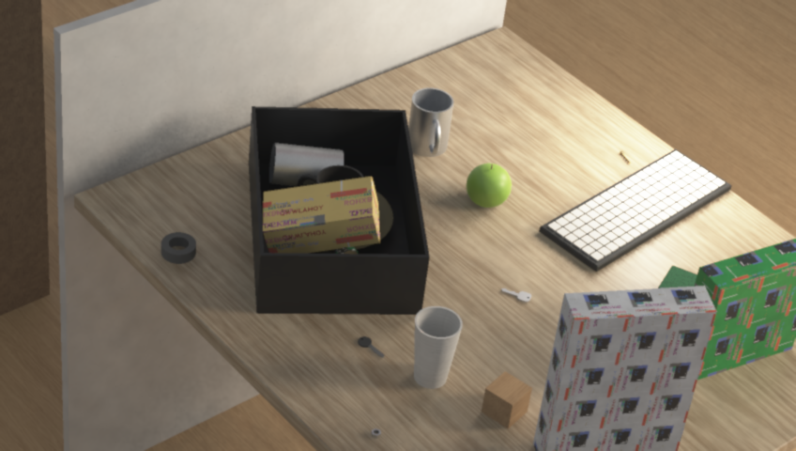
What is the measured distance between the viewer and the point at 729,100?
15.566ft

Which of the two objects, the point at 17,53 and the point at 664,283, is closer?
the point at 664,283

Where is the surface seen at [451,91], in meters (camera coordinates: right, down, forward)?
(0.099, -0.245, 3.403)

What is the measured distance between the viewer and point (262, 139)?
3146 mm

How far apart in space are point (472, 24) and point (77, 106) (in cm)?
88.6

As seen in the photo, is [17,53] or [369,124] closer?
[369,124]

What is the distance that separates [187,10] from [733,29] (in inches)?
92.22

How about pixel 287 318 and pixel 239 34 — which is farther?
pixel 239 34

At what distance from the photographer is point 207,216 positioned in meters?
3.062

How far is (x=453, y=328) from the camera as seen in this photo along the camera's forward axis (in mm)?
2779

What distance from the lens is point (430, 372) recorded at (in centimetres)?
277.7

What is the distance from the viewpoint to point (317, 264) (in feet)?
9.318

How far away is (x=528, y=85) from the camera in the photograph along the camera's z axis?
11.288 ft

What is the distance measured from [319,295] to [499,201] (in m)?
0.407

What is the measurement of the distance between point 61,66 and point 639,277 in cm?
99.4

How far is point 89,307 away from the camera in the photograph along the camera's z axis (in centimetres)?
328.2

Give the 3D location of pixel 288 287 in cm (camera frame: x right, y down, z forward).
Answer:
(-16.9, 9.6, 286.5)
